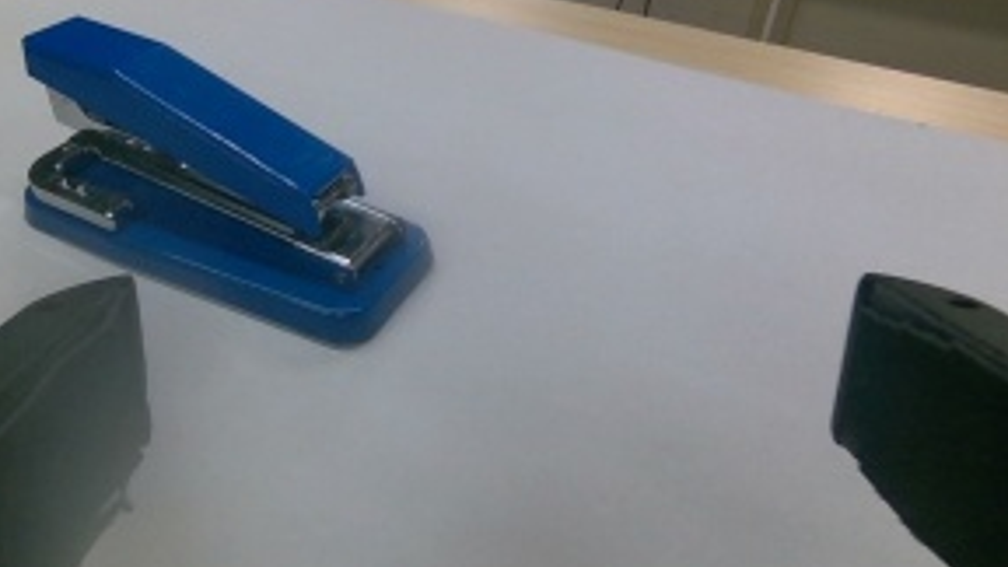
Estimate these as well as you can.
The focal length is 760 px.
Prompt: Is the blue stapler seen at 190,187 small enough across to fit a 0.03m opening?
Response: No

